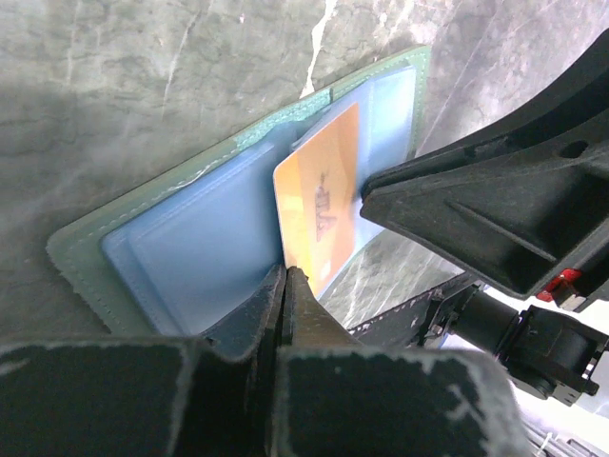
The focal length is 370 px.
Q: Distance of the spot at pixel (446, 35) relative to the spot at pixel (375, 189)? Answer in cm.
A: Best guess: 9.4 cm.
Q: Along the viewing direction, how far away is the spot at pixel (337, 324)? Answer in cm.
A: I'd estimate 8.9 cm.
Q: What's the distance from my viewpoint to the spot at pixel (419, 61)? Answer in cm.
A: It's about 17.8 cm away.
Q: Please tell me the depth of the spot at pixel (446, 35) as seen from the camera. Answer in cm.
A: Depth: 18.8 cm.
Q: The spot at pixel (375, 189) — depth? Answer in cm.
A: That's 16.4 cm.
Q: distance camera the spot at pixel (498, 248)
Answer in cm.
A: The camera is 16.2 cm from the spot at pixel (498, 248).
Q: Camera distance of the spot at pixel (490, 262)? Answer in cm.
A: It's 16.5 cm away.
